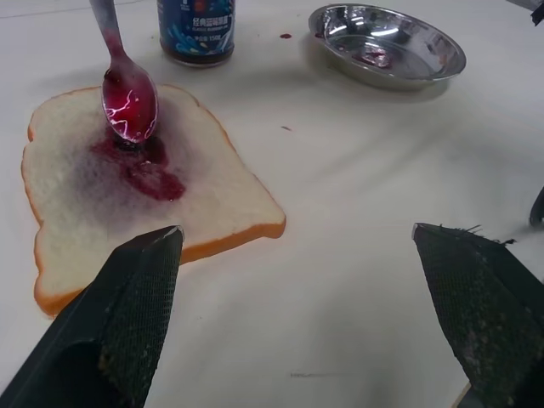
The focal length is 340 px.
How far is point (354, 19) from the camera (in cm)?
34.2
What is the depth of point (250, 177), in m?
0.184
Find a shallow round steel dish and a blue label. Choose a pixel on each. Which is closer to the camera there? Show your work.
Shallow round steel dish: at (388, 48), depth: about 33.6 cm
Blue label: at (197, 27), depth: about 24.0 cm
Compare the depths: 24.0 < 33.6
Closer: blue label
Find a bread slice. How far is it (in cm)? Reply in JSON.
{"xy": [89, 212], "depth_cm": 15.2}
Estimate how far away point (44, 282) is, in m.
0.129
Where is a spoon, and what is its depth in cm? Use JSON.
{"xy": [129, 93], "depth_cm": 16.1}
